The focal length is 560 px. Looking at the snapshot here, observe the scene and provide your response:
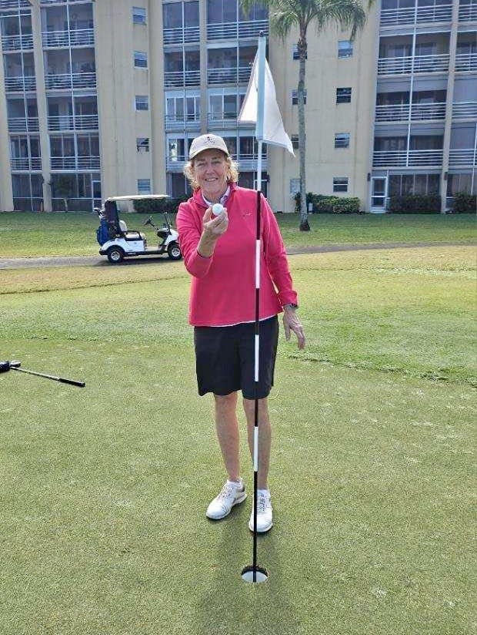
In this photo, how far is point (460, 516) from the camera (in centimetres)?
305

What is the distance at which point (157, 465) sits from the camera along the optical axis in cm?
368

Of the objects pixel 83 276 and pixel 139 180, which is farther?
pixel 139 180

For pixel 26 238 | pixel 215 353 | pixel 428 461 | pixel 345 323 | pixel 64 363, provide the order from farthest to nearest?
1. pixel 26 238
2. pixel 345 323
3. pixel 64 363
4. pixel 428 461
5. pixel 215 353

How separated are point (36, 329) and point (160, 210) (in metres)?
34.1

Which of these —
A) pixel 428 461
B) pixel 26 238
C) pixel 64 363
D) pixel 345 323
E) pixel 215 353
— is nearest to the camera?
pixel 215 353

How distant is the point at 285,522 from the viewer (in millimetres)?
3025

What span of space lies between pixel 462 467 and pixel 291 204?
39761mm

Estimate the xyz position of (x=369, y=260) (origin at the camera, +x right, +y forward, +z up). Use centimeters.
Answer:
(370, 1575, 160)

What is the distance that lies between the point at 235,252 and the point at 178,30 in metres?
45.2

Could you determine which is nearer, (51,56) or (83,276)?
(83,276)

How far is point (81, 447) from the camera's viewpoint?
3918 mm

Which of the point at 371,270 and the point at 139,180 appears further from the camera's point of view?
the point at 139,180

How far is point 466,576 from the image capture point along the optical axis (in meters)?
2.59

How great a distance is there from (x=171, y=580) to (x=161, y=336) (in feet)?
16.2

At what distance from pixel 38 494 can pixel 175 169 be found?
4224 cm

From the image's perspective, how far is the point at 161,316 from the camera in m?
8.69

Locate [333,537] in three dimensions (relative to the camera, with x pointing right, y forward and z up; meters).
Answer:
(0.49, 2.88, -1.13)

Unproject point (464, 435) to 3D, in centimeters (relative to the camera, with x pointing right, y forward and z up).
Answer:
(165, 408, -86)

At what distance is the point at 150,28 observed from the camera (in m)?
42.8

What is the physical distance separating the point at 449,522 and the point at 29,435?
2916mm

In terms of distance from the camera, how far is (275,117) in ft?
9.53

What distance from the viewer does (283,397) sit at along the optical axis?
4.86m
